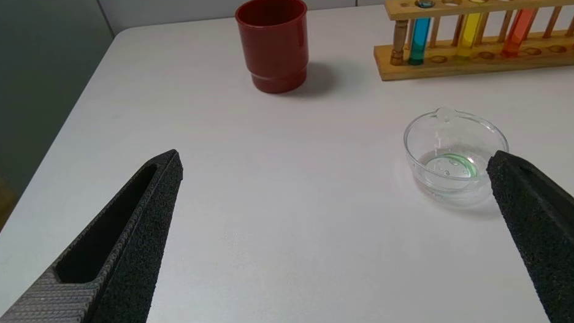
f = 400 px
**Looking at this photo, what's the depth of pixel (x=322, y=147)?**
Around 41.1 cm.

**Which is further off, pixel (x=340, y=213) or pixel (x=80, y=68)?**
Pixel (x=80, y=68).

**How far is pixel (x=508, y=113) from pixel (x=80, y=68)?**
Around 70.2 cm.

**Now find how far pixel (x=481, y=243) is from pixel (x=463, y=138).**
Around 12.2 cm.

